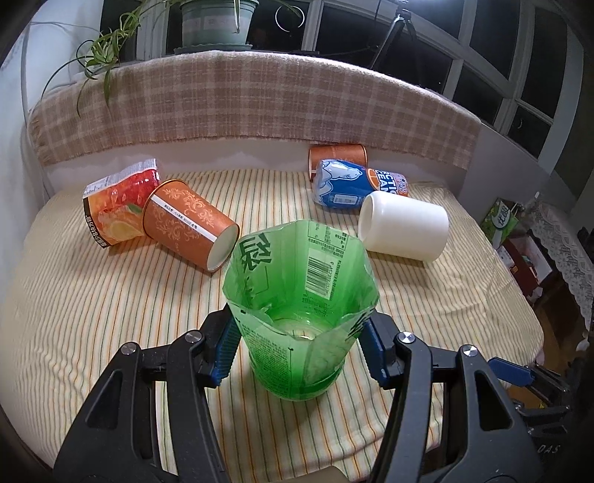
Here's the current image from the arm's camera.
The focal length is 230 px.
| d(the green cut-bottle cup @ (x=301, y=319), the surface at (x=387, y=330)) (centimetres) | 7.3 |
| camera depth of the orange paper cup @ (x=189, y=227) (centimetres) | 18.2 |
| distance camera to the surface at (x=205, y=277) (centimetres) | 21.0 |
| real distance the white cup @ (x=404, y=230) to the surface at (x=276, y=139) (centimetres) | 22.7 |
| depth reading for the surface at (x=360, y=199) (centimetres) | 28.7 |
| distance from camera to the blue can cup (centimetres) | 27.8 |
